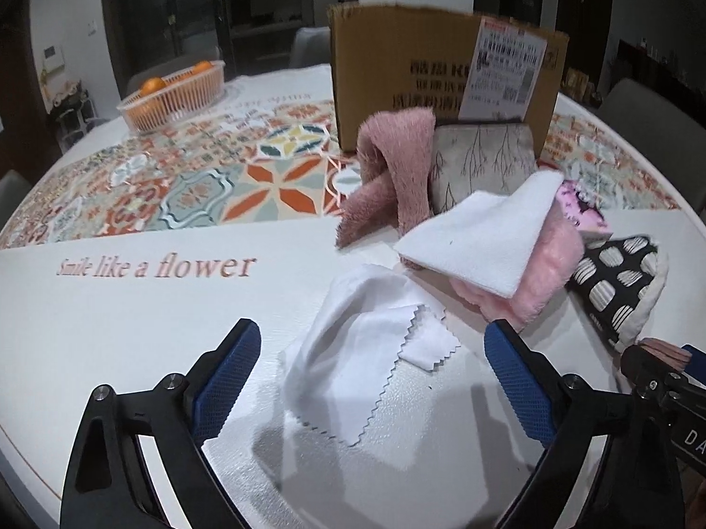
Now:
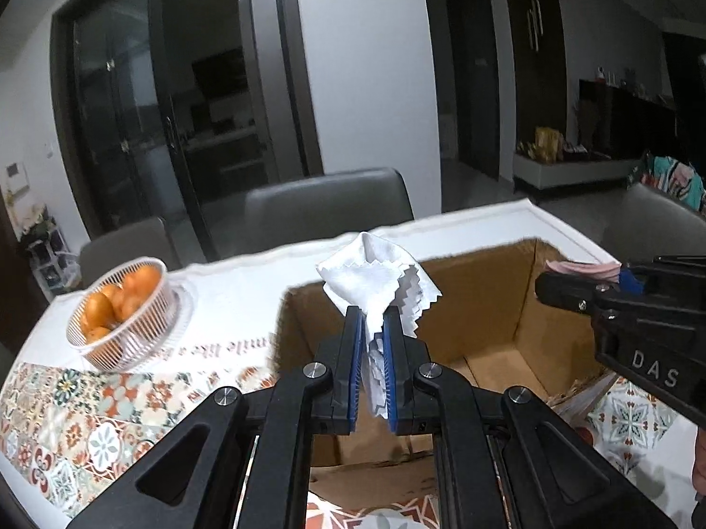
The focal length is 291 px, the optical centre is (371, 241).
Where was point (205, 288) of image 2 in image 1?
[251, 85]
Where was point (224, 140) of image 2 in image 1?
[262, 32]
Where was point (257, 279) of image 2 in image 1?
[298, 78]
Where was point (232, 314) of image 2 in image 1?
[275, 90]
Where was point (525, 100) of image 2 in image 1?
hidden
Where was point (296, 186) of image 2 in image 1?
hidden
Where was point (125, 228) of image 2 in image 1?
[181, 57]
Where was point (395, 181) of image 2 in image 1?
hidden
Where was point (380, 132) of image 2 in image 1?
hidden
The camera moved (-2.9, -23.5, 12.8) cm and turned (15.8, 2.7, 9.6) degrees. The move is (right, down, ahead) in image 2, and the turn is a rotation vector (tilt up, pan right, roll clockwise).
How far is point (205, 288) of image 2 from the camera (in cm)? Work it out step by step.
In image 1: (251, 85)
Lens distortion: too large to triangulate
Estimated depth ≈ 48.6 cm
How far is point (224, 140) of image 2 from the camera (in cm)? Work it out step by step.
In image 1: (262, 32)
Lens distortion: too large to triangulate
Estimated depth ≈ 282.3 cm
